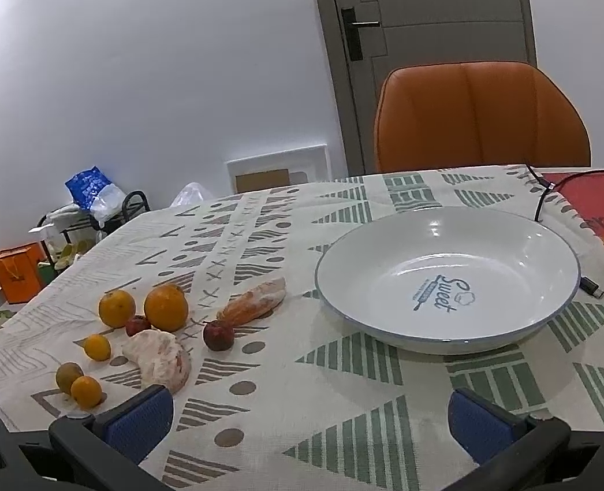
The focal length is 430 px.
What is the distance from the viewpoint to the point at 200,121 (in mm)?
1890

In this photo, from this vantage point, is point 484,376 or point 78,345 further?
point 78,345

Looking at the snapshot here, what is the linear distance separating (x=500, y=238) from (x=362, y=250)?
12.9cm

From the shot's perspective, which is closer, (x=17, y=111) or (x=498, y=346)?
(x=498, y=346)

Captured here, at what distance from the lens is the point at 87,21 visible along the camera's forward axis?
5.635 ft

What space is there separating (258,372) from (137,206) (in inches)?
75.53

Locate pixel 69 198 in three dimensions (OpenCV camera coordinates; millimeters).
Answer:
(-1288, -283, 2145)

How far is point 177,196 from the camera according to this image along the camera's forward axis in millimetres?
1873

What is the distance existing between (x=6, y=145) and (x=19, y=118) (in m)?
0.203

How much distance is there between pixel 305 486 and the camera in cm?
20.5

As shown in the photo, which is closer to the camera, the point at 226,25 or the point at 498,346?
the point at 498,346

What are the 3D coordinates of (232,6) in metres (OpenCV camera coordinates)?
(-0.298, -1.043, 1.647)

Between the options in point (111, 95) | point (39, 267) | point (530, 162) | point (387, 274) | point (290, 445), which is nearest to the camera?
point (290, 445)

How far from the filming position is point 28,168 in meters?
2.096

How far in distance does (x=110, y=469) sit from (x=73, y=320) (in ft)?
1.407

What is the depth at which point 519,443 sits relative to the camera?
7.1 cm

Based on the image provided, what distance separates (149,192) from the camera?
2.075 metres

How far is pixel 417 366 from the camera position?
0.275 m

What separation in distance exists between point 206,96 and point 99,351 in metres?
1.695

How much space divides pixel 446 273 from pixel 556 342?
0.124m

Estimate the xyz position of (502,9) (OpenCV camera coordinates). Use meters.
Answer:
(0.832, -1.020, 1.484)

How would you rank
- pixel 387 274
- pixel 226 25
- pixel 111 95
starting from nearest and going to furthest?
pixel 387 274
pixel 226 25
pixel 111 95

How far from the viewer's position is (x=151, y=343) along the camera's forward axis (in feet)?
1.105
